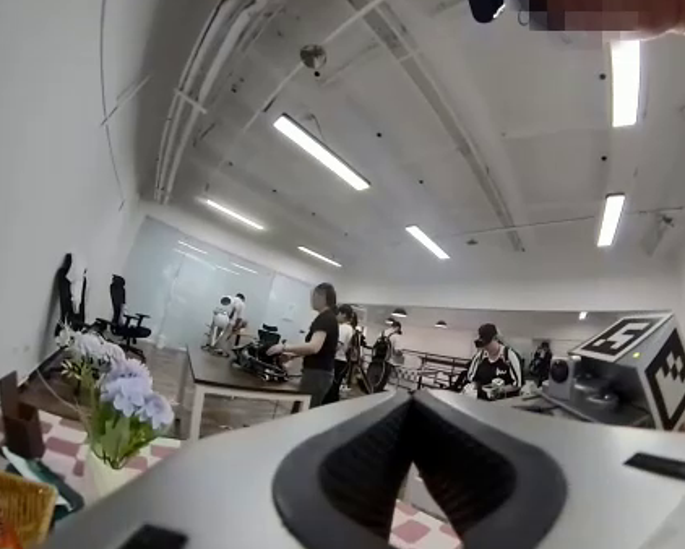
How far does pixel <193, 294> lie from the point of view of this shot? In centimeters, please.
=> around 454.2 cm
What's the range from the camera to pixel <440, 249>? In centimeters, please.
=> around 372.9 cm
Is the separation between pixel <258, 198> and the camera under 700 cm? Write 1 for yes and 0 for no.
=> 1
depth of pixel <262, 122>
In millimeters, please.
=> around 3065 mm
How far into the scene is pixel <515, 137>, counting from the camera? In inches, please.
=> around 76.3 in
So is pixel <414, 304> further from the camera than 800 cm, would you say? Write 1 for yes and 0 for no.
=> 0
